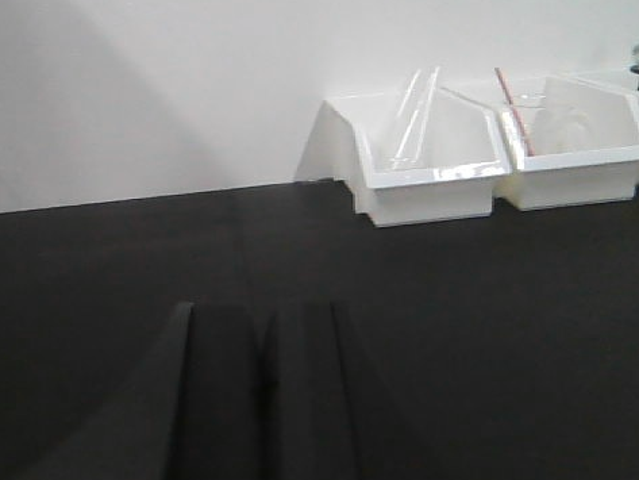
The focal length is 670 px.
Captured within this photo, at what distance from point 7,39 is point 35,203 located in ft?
0.704

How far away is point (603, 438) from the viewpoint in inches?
16.11

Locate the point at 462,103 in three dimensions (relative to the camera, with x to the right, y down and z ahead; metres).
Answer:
(0.166, -0.159, 0.783)

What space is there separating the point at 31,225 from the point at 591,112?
0.689m

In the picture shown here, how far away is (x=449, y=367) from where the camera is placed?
1.580ft

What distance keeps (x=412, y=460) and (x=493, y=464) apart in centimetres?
33.8

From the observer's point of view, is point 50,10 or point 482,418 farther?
point 50,10

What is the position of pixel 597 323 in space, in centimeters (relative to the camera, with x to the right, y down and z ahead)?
(20.5, 6.1, 52.7)

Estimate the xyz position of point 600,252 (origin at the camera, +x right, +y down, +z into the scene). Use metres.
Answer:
(0.256, 0.009, 0.644)

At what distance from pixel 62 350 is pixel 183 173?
1.304 ft

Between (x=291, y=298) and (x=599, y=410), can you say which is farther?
(x=291, y=298)

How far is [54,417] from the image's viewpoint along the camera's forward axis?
44.1 cm

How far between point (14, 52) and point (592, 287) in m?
0.692

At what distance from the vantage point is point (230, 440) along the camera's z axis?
8.5 cm

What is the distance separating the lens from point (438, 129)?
0.850 metres

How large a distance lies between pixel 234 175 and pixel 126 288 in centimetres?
30.5

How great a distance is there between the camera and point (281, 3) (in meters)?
0.820

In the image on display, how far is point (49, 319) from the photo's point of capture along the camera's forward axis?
57.3cm

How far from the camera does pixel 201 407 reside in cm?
9.0

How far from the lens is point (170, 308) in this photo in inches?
22.99

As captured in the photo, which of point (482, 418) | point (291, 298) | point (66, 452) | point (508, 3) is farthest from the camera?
point (508, 3)

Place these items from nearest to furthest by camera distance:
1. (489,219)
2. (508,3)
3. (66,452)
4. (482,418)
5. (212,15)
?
(66,452), (482,418), (489,219), (212,15), (508,3)

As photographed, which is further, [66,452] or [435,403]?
[435,403]
